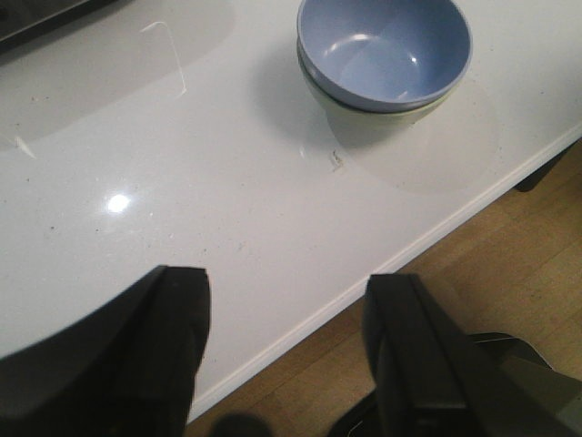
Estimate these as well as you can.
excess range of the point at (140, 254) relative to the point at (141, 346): 25.7 centimetres
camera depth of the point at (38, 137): 38.6 centimetres
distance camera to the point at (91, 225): 35.2 centimetres
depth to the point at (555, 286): 103.6 centimetres
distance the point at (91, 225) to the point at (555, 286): 104.2 centimetres
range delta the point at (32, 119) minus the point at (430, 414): 32.1 centimetres
